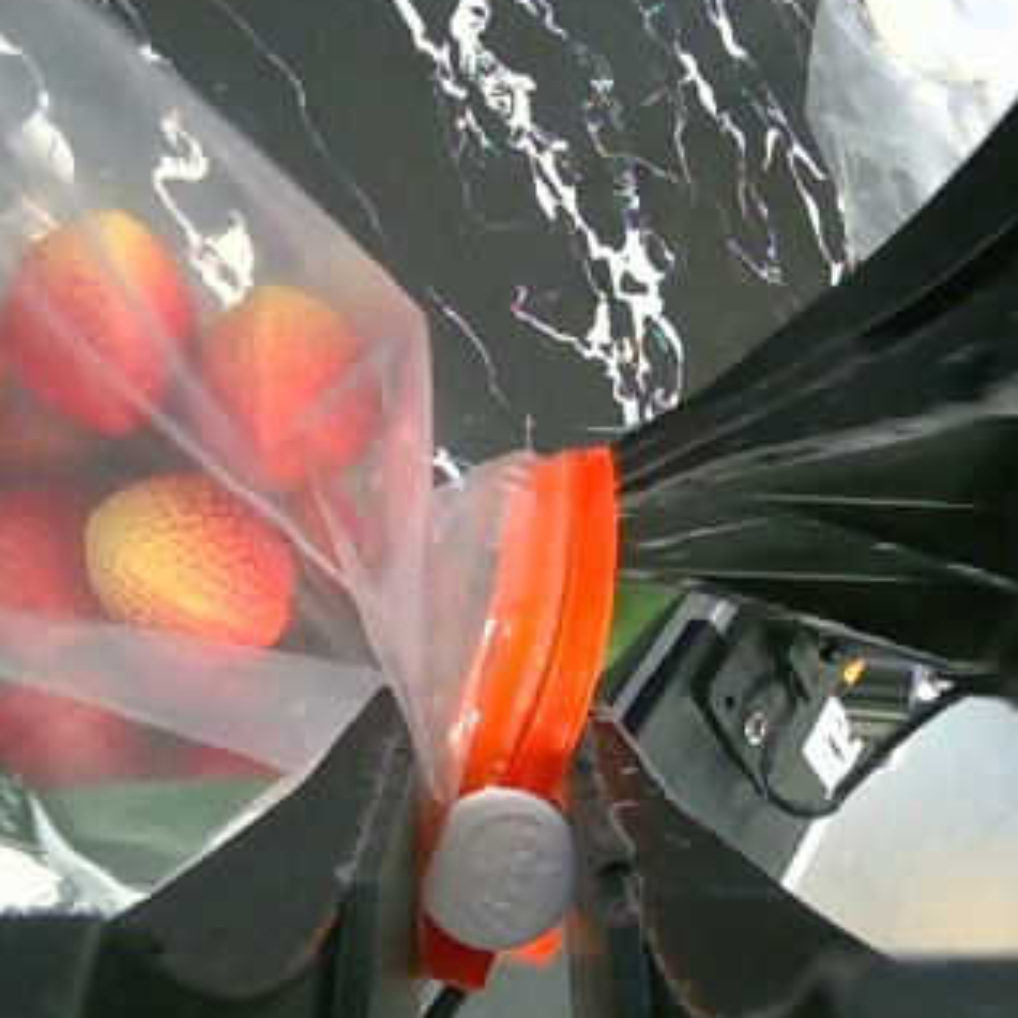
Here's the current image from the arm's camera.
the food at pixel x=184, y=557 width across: 1.5 in
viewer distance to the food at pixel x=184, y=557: 8.8 in
